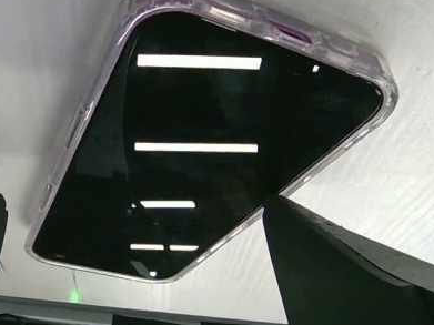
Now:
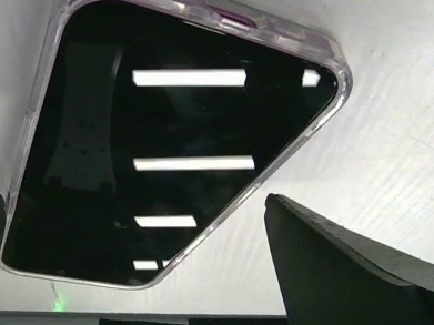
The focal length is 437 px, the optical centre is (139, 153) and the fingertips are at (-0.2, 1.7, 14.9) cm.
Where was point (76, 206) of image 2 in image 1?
[109, 200]
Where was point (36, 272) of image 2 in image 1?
[60, 261]
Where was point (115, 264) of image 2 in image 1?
[139, 258]
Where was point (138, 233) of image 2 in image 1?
[166, 230]
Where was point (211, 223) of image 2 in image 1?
[240, 224]
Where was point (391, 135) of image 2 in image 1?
[427, 153]
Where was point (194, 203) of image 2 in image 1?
[226, 205]
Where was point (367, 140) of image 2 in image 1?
[403, 155]
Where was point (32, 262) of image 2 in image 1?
[58, 251]
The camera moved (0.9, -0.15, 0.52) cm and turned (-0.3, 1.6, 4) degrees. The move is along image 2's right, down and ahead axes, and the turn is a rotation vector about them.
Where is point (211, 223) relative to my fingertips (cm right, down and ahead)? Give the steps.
Same point in image 1: (240, 224)
Lens distortion: small
Corrected for the turn = (240, 224) rotated by (0.3, -1.6, -4) degrees = (232, 214)
Parallax in x = 232 - 211 = 21 px
Pixels from centre = 232 - 139 = 93 px
Depth = (focal length × move right - pixels from centre × move ahead) / parallax = (437 × 0.9 - 93 × 0.52) / 21 = (393.3 - 48.36) / 21 = 344.94 / 21 = 16.4 cm
Right of the camera = (x - centre x) × depth / focal length = (211 - 139) × 16.4 / 437 = 2.7 cm
Down from the camera = (y - centre y) × depth / focal length = (223 - 153) × 16.4 / 437 = 2.6 cm
Offset = (right, down, depth) - fingertips = (2.7, 2.6, 16.4) - (-0.2, 1.7, 14.9) = (2.9, 0.9, 1.5) cm
If I closed now, would that point be between the fingertips? maybe
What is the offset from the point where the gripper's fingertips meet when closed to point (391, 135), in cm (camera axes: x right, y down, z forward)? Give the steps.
Same point in image 1: (427, 153)
Lens distortion: small, but there's too little parallax to triangulate reliably
Estimated depth ≈ 13.5 cm
Right of the camera = (x - centre x) × depth / focal length = (391 - 139) × 13.5 / 437 = 7.8 cm
Down from the camera = (y - centre y) × depth / focal length = (135 - 153) × 13.5 / 437 = -0.6 cm
Offset = (right, down, depth) - fingertips = (7.8, -0.6, 13.5) - (-0.2, 1.7, 14.9) = (8.0, -2.3, -1.4) cm
If I closed now, would that point be between the fingertips? no
